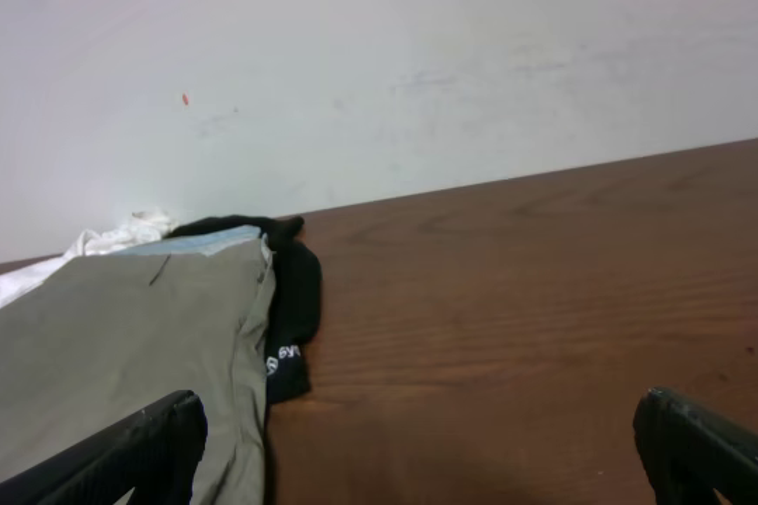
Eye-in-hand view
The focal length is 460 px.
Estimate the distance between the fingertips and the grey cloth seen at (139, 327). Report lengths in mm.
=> 358 mm
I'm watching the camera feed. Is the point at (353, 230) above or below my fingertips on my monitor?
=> above
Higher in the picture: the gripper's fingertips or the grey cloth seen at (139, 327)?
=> the grey cloth seen at (139, 327)
